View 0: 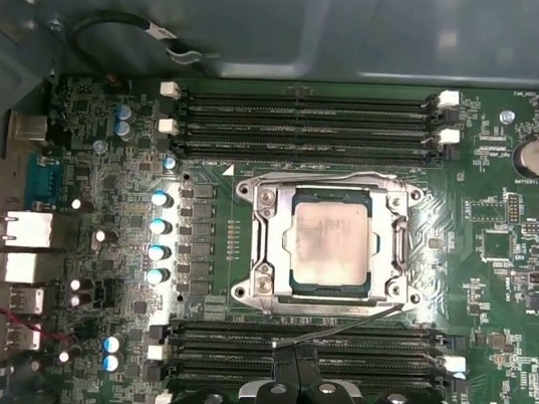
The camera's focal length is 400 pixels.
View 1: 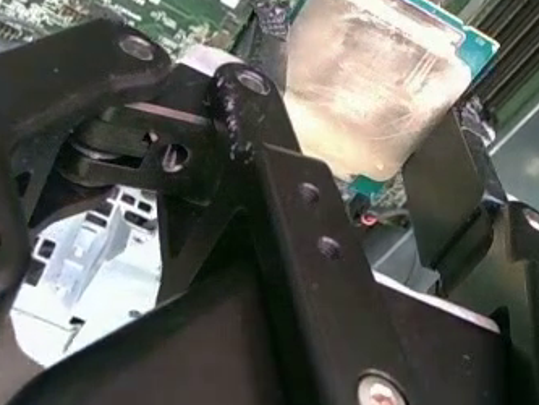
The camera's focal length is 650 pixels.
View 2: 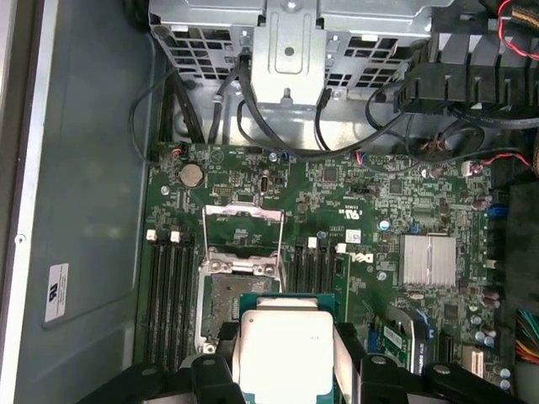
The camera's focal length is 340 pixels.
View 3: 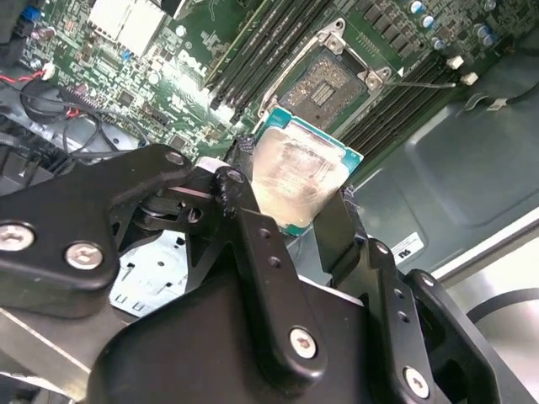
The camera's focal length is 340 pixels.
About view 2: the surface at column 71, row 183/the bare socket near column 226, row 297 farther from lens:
the bare socket near column 226, row 297
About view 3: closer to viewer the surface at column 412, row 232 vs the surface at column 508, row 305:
the surface at column 412, row 232
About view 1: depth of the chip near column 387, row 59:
138 millimetres
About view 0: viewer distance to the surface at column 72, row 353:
203 millimetres
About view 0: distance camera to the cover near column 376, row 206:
211 millimetres
